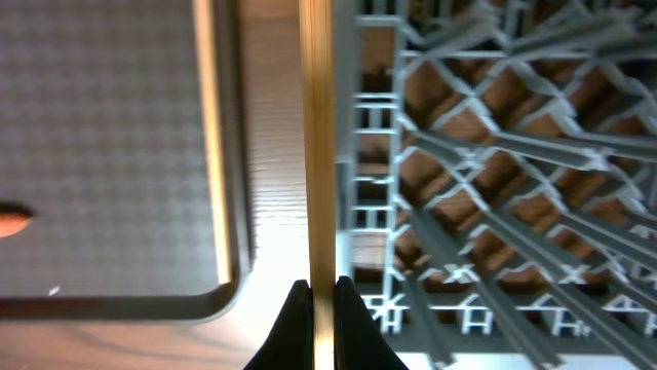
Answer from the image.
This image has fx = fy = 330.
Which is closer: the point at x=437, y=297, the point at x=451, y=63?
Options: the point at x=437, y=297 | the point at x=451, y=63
the point at x=451, y=63
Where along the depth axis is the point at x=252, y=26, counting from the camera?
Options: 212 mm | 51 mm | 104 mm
212 mm
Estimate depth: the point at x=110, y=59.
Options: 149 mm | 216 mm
216 mm
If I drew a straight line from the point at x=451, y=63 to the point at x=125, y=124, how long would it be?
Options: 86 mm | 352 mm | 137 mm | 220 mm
220 mm
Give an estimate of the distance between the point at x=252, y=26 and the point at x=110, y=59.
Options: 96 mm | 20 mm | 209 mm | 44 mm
96 mm
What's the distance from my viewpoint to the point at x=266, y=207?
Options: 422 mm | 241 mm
241 mm
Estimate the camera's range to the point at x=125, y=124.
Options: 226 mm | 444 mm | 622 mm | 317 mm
226 mm
